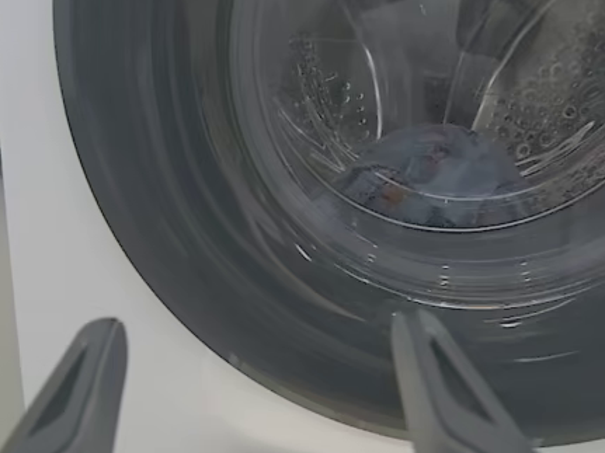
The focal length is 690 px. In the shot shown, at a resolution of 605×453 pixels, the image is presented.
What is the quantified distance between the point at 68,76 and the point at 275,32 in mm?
115

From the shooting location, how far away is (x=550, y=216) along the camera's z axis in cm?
42.3

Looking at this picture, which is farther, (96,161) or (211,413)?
(211,413)

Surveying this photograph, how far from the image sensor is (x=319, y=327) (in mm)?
417

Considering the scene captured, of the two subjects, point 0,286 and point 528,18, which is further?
point 0,286

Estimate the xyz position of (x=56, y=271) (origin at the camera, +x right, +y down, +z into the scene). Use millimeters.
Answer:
(-160, 30, 439)

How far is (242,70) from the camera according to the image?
1.255 ft

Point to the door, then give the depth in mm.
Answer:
(160, 110), 367 mm

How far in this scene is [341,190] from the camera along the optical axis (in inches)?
16.65

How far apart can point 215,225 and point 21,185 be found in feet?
0.414

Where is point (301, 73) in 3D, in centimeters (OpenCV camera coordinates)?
(0.0, -8.7, 39.3)

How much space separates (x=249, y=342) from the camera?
0.418 m

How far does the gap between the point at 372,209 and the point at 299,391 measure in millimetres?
122

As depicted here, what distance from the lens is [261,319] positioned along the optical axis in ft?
1.356

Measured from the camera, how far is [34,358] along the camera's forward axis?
47.8 centimetres

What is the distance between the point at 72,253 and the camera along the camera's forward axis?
0.431 metres

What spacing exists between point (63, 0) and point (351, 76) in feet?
0.540

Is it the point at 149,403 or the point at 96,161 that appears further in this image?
the point at 149,403
